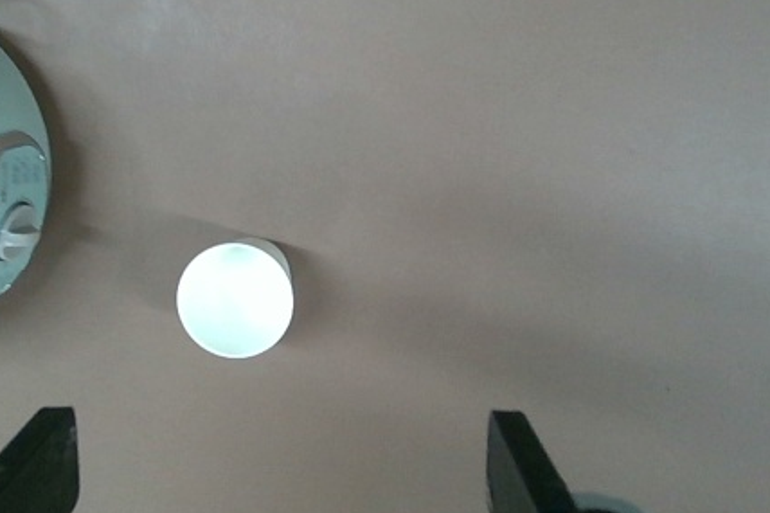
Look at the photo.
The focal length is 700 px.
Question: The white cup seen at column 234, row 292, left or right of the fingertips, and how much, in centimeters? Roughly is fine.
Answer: Just about 5 cm to the left.

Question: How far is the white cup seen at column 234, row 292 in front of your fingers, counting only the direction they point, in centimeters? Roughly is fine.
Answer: About 30 cm.

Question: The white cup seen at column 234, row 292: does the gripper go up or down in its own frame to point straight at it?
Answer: It's down in the gripper's frame.

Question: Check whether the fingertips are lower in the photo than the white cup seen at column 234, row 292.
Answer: Yes.

